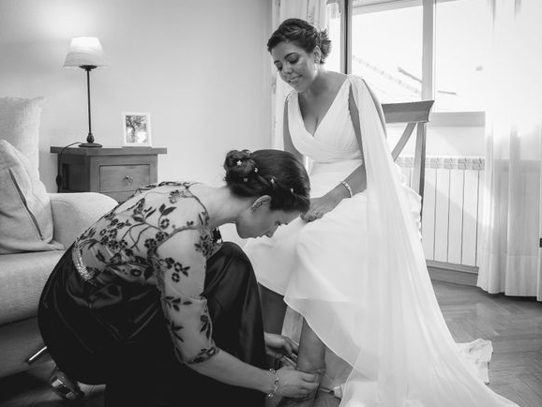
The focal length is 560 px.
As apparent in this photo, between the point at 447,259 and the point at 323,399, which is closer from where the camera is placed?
the point at 323,399

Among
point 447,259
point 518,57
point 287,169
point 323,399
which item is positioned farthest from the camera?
point 447,259

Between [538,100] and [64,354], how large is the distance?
2622 mm

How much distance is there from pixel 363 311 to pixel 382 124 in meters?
0.84

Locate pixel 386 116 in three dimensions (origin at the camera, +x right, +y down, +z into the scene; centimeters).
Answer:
(60, -45, 289)

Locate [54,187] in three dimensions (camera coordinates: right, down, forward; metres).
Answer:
(-1.29, -0.10, 3.31)

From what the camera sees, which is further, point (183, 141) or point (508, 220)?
point (183, 141)

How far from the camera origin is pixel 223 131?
423 cm

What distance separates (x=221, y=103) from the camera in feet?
13.7

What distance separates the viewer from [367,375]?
68.6 inches

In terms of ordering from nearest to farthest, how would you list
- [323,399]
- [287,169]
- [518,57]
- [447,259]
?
[287,169], [323,399], [518,57], [447,259]

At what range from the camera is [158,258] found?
137 cm

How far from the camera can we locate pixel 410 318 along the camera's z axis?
1.81m

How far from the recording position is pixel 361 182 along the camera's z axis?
2240 mm

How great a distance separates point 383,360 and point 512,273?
170 cm

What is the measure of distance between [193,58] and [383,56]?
1.33 meters

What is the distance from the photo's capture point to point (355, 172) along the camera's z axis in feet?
7.39

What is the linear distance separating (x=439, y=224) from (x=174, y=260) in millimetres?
2570

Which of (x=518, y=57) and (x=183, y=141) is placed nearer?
(x=518, y=57)

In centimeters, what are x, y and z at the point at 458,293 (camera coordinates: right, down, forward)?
(109, 52, 325)

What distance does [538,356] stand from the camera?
7.41 feet

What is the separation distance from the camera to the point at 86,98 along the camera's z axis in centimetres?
344

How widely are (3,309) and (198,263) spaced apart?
76cm
